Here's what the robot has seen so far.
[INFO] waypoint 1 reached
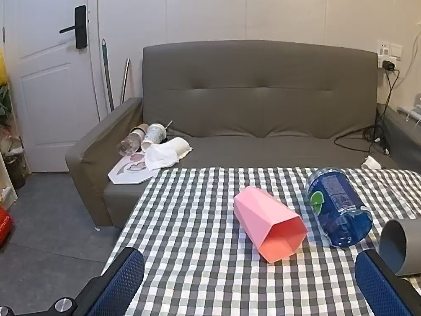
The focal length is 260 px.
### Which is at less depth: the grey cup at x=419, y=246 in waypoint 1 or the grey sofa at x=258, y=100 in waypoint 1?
The grey cup

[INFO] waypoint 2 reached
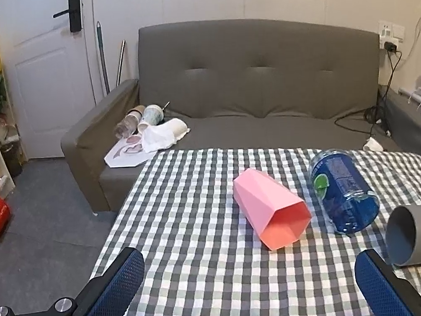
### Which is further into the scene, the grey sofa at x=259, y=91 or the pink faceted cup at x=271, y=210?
The grey sofa

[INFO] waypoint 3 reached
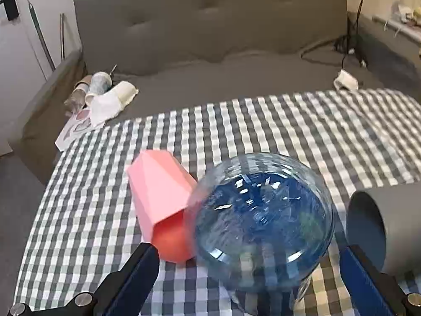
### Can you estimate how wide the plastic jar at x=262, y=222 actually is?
Approx. 0.065 m

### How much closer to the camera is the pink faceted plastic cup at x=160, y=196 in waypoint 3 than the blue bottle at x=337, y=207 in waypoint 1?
0.118 m

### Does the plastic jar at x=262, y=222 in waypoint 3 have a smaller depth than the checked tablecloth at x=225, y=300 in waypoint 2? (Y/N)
Y

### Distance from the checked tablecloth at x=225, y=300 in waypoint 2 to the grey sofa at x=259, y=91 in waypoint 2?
Approx. 1.018 m

